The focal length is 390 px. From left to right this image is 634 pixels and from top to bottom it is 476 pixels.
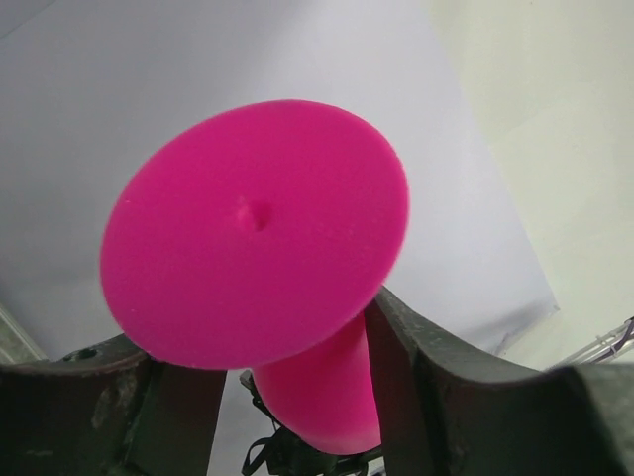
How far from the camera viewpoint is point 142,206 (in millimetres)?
105

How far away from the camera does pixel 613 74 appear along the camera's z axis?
2.426 ft

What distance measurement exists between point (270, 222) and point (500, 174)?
2.480ft

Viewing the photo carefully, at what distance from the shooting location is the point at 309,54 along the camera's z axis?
652mm

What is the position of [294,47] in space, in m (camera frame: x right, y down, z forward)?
(-0.036, -0.324, 0.647)

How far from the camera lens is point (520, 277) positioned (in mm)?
801

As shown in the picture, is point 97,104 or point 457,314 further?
point 457,314

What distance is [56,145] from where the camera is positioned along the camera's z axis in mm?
640

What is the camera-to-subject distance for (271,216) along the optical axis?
0.330 ft

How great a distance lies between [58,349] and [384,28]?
815mm

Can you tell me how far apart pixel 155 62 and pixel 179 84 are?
5.1 centimetres

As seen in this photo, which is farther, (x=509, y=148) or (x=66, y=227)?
(x=509, y=148)

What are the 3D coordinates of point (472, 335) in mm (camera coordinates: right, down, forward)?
(328, 200, 812)

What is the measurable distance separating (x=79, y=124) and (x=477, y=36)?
2.345ft

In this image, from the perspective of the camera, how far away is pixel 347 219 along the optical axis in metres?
0.099

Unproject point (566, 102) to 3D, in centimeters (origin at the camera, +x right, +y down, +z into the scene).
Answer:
(48.5, -26.7, 74.3)

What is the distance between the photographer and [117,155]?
64.8 centimetres

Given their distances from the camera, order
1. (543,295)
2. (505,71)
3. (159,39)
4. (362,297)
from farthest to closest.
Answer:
(543,295) > (505,71) > (159,39) > (362,297)

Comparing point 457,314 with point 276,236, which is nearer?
point 276,236

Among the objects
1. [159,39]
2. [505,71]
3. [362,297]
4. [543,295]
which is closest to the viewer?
[362,297]

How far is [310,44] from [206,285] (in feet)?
2.145

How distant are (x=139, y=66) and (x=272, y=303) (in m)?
0.675

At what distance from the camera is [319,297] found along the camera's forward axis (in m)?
0.089
